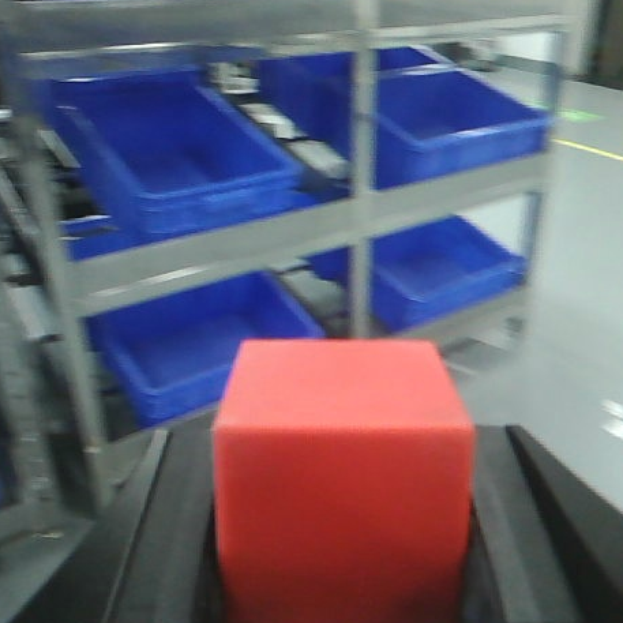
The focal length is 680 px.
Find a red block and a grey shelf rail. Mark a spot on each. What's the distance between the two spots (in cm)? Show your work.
Red block: at (344, 436), depth ~ 8.7 cm
Grey shelf rail: at (38, 40), depth ~ 90.8 cm
Gap across the image ~ 53.0 cm
Depth gap = 90.8 - 8.7 = 82.1 cm
Straight-line distance = sqrt(gap across the image**2 + depth gap**2) = sqrt(53.0**2 + 82.1**2) = 97.7 cm
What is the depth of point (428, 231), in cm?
203.5
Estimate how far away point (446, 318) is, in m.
1.817
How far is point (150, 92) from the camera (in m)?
1.512
